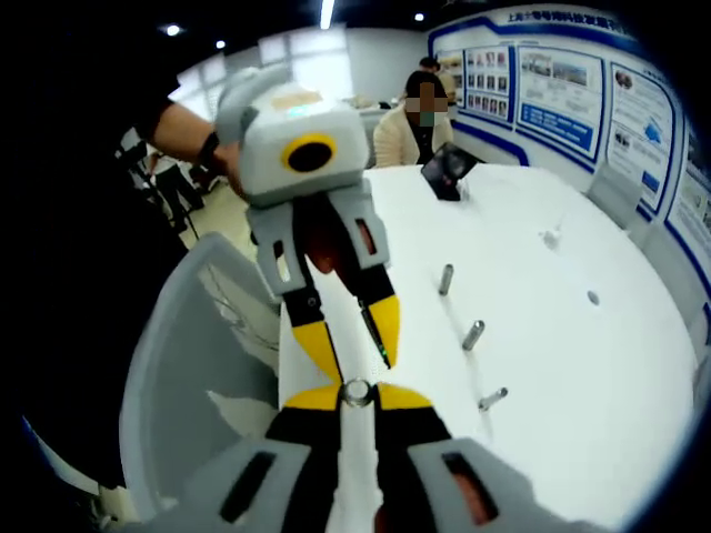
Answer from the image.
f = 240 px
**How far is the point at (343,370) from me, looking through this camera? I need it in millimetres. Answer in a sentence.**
In camera coordinates, the point at (343,370) has a depth of 283 mm.

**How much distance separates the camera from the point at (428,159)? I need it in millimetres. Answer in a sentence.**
The camera is separated from the point at (428,159) by 972 mm.

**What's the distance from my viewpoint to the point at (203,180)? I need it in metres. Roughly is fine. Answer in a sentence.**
The camera sees the point at (203,180) at a depth of 2.92 m.

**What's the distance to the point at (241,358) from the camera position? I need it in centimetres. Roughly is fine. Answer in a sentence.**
The range from the camera to the point at (241,358) is 32 cm.

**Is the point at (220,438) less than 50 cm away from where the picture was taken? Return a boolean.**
True

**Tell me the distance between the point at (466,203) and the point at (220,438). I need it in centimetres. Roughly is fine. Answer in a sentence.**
In the real scene, the point at (466,203) and the point at (220,438) are separated by 70 cm, point to point.

